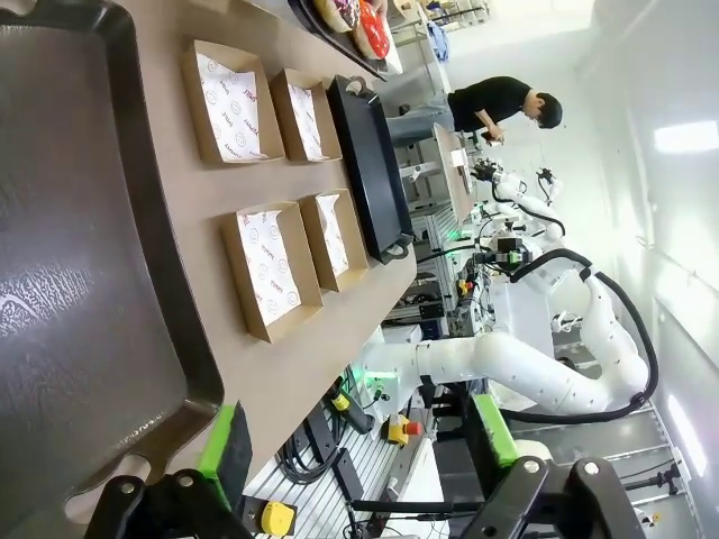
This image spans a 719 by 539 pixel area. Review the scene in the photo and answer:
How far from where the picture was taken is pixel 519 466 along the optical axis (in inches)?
3.53

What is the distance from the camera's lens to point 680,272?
2.830 metres

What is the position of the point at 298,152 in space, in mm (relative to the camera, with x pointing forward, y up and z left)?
(565, 177, 88)

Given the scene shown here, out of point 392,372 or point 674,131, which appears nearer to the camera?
point 392,372

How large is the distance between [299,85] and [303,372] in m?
0.448

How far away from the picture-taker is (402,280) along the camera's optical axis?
0.953 m

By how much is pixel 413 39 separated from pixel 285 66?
3808mm

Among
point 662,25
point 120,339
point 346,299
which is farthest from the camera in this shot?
point 662,25

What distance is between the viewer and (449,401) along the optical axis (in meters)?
3.413

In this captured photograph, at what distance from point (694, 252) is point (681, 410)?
1.521 m

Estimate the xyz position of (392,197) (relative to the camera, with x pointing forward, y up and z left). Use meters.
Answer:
(0.963, 0.187, -0.081)

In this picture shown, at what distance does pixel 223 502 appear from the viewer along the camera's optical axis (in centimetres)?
8.3

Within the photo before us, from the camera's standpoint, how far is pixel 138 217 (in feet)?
1.002

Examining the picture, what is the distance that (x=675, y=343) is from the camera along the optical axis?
3.007m

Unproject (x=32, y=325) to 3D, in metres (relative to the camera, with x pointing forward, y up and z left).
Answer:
(0.208, -0.033, 0.219)

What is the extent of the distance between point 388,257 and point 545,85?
431.7 cm

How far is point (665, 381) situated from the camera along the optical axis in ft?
10.490

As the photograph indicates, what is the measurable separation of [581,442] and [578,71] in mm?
3988

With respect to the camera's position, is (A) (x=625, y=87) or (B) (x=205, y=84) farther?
(A) (x=625, y=87)

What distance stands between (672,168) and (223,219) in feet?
12.339

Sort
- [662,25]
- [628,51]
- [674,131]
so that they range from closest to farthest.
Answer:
1. [662,25]
2. [674,131]
3. [628,51]

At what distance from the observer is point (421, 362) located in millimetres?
978
